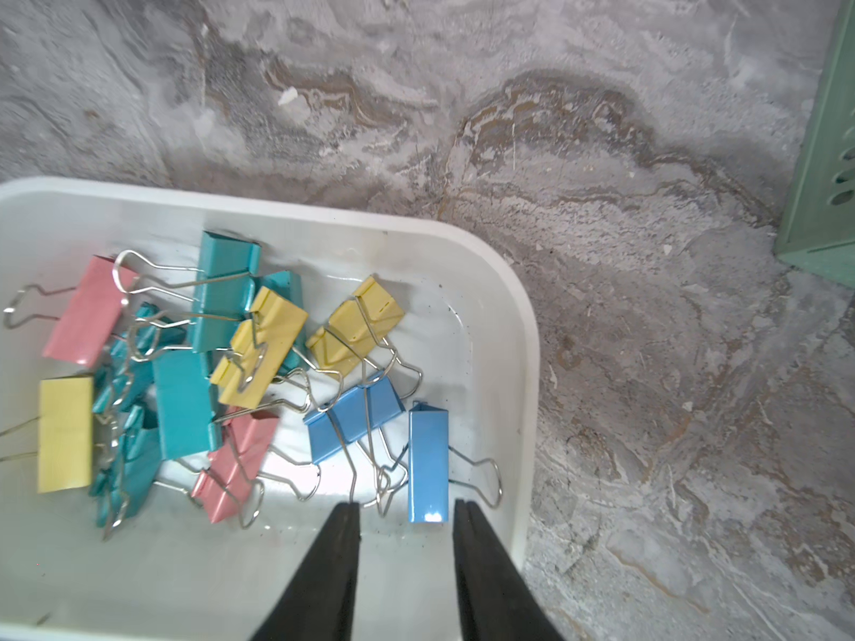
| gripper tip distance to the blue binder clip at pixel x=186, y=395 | 0.14 metres |
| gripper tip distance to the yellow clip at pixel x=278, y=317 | 0.11 metres |
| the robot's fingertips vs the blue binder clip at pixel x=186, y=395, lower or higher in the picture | lower |
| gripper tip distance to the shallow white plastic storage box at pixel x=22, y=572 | 0.19 metres |
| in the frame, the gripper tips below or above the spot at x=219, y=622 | above |
